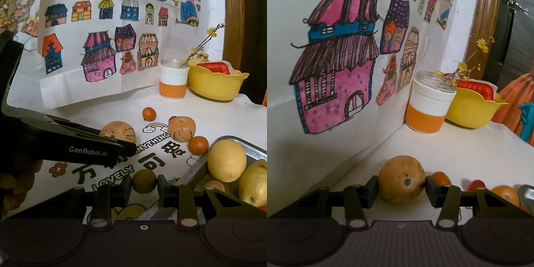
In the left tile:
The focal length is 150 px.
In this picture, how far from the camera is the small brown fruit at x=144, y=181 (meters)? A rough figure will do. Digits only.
0.12
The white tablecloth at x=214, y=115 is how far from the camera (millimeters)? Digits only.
340
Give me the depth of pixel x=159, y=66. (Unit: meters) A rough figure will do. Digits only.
0.40
